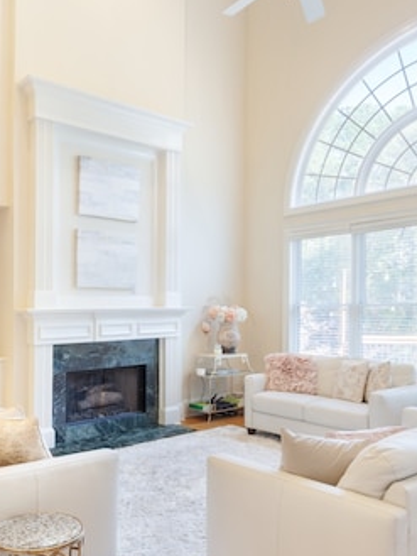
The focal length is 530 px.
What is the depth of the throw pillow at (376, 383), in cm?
494.9
